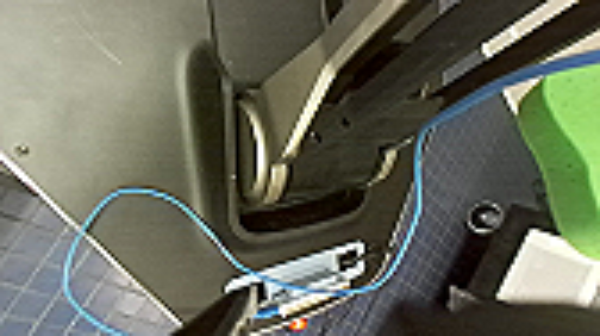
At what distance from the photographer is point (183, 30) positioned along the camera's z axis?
0.338 meters

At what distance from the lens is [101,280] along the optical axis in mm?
616

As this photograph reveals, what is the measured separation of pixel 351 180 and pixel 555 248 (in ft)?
3.359

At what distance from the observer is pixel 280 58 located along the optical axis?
0.431m

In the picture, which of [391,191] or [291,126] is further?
[391,191]

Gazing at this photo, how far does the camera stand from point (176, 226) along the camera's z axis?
348 mm

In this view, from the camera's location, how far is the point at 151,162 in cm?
32.9

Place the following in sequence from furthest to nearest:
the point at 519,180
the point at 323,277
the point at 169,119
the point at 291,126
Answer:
the point at 519,180 → the point at 323,277 → the point at 169,119 → the point at 291,126

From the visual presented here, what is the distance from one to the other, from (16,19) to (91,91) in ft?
0.247

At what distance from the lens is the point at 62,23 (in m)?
0.285

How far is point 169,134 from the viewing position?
336mm

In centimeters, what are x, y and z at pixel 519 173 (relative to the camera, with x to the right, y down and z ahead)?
(103.9, -1.7, 147.6)

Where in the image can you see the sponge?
(566, 144)

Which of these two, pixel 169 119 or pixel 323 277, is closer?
pixel 169 119

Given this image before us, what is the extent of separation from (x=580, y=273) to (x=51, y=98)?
51.91 inches

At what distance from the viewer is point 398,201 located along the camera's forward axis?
20.62 inches

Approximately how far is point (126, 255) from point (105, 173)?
88 millimetres

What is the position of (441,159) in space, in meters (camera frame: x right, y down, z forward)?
(0.529, -0.065, 1.161)

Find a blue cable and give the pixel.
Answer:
(151, 194)
